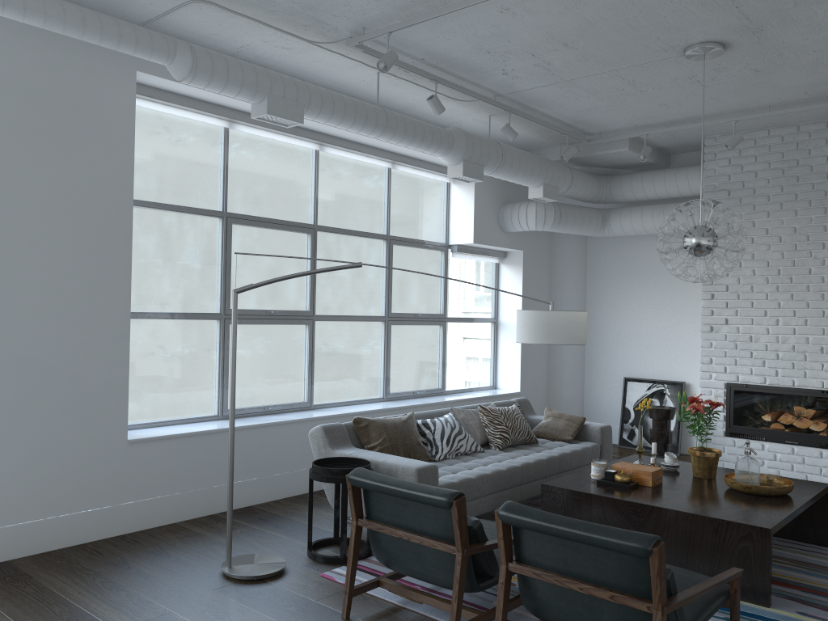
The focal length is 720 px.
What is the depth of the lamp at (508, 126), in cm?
600.1
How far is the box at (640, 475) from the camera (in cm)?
451.8
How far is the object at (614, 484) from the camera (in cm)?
441.7
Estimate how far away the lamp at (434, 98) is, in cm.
526.1
